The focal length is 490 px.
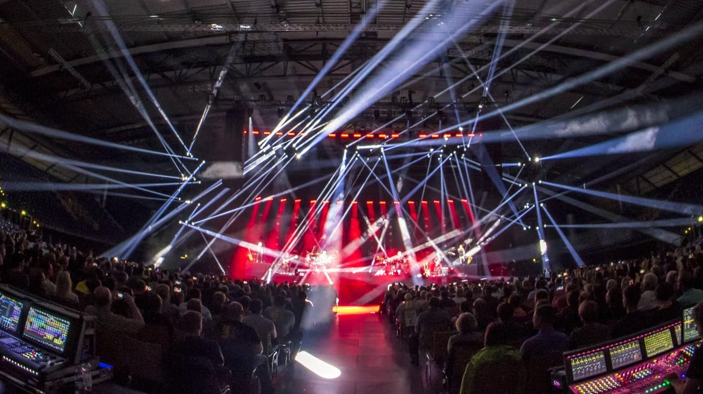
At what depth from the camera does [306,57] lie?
38.7ft

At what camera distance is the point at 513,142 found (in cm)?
1717

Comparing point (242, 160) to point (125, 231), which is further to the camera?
point (125, 231)

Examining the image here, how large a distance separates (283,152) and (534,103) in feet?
25.4

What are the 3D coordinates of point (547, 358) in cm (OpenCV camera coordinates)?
(126, 104, 316)

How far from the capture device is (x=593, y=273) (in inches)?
367

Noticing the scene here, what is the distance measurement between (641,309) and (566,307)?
147cm

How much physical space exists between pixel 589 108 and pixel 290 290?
9.34m

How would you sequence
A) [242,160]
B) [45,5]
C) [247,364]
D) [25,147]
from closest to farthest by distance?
[247,364]
[45,5]
[242,160]
[25,147]

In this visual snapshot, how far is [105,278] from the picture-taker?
18.6 feet

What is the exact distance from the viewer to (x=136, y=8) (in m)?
9.82

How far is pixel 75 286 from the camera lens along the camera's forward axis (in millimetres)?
6145

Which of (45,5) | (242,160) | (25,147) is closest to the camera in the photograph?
(45,5)

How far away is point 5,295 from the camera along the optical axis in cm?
321

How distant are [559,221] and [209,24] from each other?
1540 cm

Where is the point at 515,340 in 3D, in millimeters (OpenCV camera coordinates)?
(1282, 1122, 3820)

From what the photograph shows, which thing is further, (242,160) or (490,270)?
(490,270)

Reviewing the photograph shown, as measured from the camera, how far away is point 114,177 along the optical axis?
16.4 metres

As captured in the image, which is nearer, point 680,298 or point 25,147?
point 680,298

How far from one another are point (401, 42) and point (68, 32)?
280 inches

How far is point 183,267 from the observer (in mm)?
18250

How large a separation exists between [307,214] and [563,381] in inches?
704

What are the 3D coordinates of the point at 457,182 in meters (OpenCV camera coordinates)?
(3.99, -0.55, 18.45)
